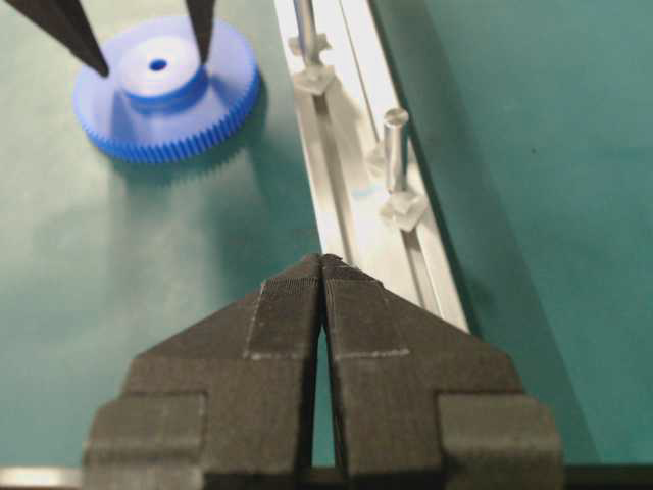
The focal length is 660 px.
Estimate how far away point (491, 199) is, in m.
0.362
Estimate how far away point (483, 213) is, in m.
0.358
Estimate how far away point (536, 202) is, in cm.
35.9
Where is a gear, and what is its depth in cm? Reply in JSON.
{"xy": [164, 106], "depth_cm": 40.0}
